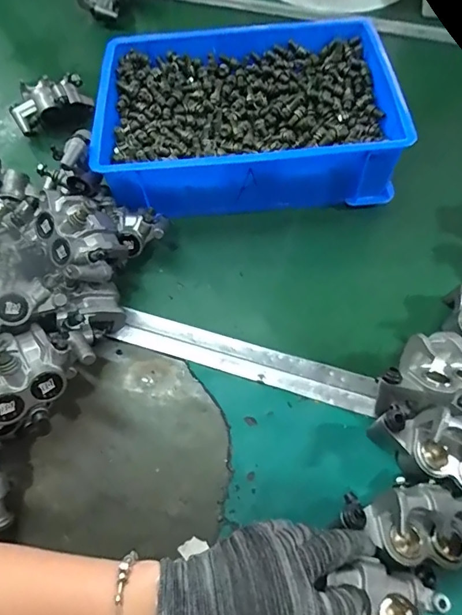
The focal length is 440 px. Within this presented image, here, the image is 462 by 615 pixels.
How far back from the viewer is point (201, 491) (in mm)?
384

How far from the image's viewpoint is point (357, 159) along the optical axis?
47.6 cm

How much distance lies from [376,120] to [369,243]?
0.148m

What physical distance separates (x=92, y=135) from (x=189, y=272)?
0.187 meters

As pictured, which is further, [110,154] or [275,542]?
[110,154]

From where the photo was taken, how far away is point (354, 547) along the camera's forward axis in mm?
299

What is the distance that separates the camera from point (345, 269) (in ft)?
1.652

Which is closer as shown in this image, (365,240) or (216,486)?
(216,486)

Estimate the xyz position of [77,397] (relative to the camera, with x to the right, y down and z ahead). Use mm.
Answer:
(-151, 89, 429)

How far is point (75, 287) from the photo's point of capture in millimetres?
423

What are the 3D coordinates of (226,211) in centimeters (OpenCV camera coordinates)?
(-0.5, -12.1, 55.0)

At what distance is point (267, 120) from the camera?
0.567 m

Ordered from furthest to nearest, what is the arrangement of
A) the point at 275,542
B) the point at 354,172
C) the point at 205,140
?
the point at 205,140 → the point at 354,172 → the point at 275,542

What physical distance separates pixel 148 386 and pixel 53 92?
1.401 ft

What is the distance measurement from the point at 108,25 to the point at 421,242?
0.651 meters

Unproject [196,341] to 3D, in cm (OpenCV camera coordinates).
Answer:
(-3.6, 3.5, 45.4)

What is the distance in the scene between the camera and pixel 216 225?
21.10 inches

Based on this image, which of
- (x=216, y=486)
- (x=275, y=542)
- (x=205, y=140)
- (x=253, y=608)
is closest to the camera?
(x=253, y=608)

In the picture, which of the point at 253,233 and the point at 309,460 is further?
the point at 253,233

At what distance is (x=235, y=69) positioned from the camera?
603 mm

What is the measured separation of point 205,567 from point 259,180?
0.387m

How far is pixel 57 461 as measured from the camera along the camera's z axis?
392mm

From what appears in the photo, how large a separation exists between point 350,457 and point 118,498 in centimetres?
20.9
